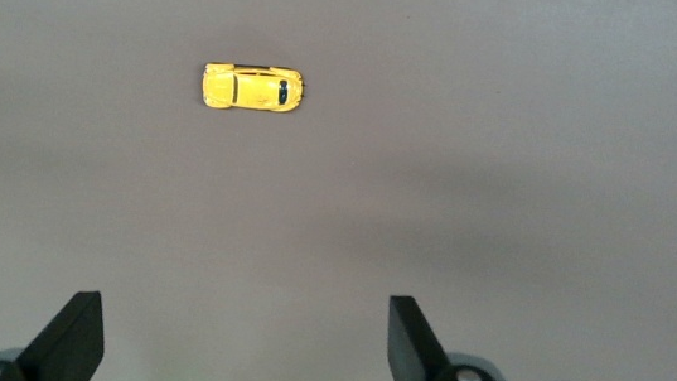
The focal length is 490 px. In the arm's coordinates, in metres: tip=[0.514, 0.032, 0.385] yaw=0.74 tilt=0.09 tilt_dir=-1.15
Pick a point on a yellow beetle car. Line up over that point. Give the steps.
Yellow beetle car: at (274, 88)
Going straight down, the gripper lands at: (278, 112)
Gap right in the image ≈ -0.003 m
Gap up in the image ≈ 0.029 m
Image right, in the arm's axes = (cos(yaw), sin(yaw)) = (cos(0.74), sin(0.74)) = (0.738, 0.674)
Image up, in the arm's axes = (-sin(yaw), cos(yaw)) = (-0.674, 0.738)
Move = gap right × image right + gap up × image up = -0.003 × (0.738, 0.674) + 0.029 × (-0.674, 0.738) = (-0.022, 0.019) m
New position = tip + move = (0.514, 0.032) + (-0.022, 0.019) = (0.492, 0.051) m
Distance to move = √((-0.022)² + 0.019²) = 0.029 m
Lined up already (within 0.02 m)? 0.029 ≥ 0.02, so no
